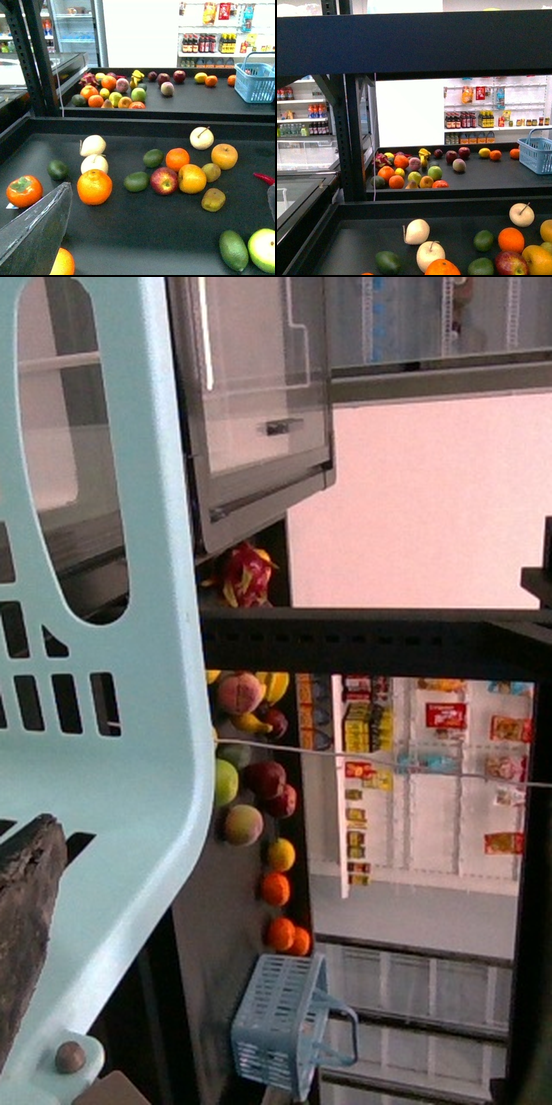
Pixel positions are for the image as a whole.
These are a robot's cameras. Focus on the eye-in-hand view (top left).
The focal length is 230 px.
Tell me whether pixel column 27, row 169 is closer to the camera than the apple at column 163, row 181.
No

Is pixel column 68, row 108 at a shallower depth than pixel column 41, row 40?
No

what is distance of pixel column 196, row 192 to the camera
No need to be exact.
67 cm

